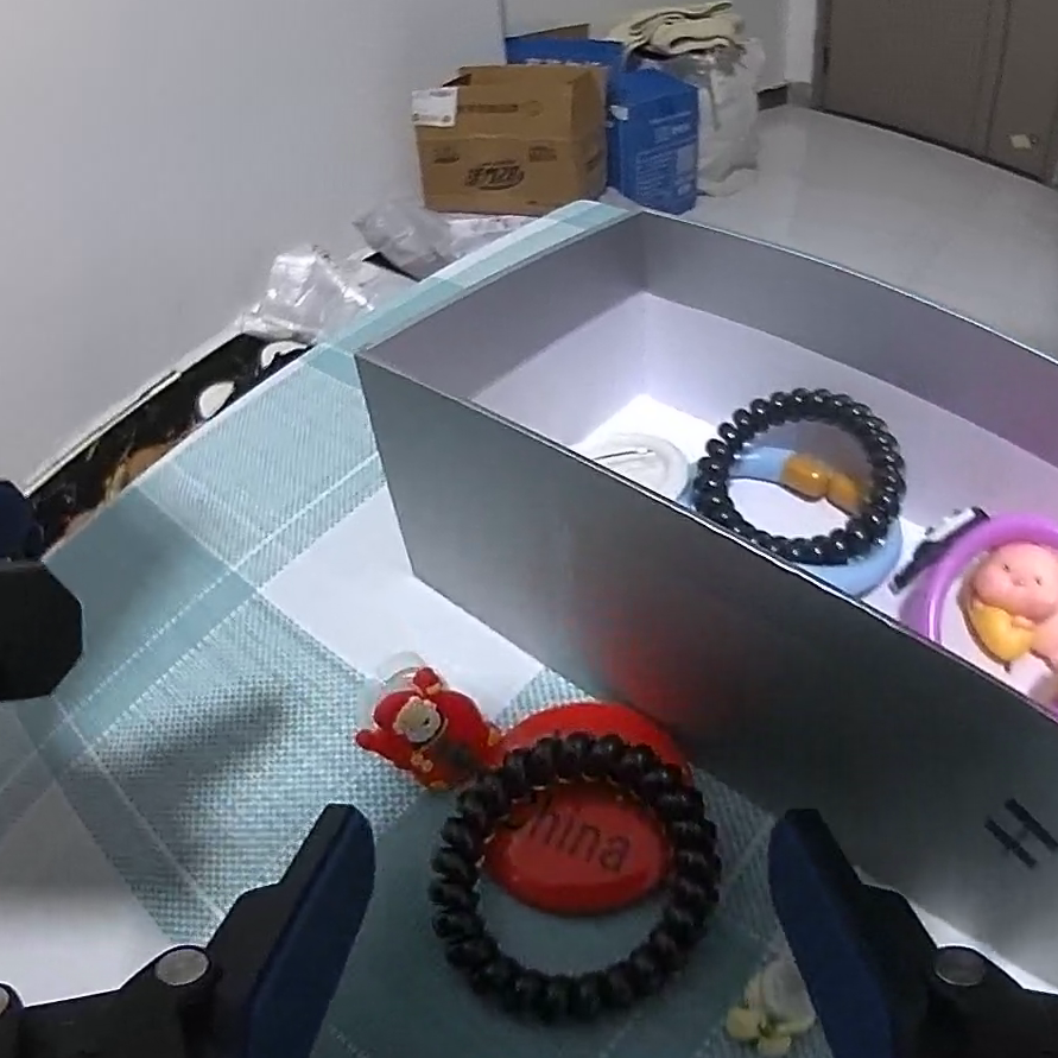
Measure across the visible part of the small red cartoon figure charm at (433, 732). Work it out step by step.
Actual size ≈ 1.8 cm
Endpoints: (405, 771), (462, 693)
Size in the image = sqrt((462 - 405)^2 + (771 - 693)^2) = 97 px
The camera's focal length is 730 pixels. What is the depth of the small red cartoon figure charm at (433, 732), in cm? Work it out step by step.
Distance from the camera = focal length * actual size / size in the image = 730 * 1.8 / 97 = 13.5 cm
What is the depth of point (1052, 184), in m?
1.617
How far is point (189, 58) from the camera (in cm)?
63.4
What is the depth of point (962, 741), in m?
0.088
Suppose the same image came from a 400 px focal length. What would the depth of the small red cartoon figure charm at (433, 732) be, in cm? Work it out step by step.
Distance from the camera = focal length * actual size / size in the image = 400 * 1.8 / 97 = 7.4 cm
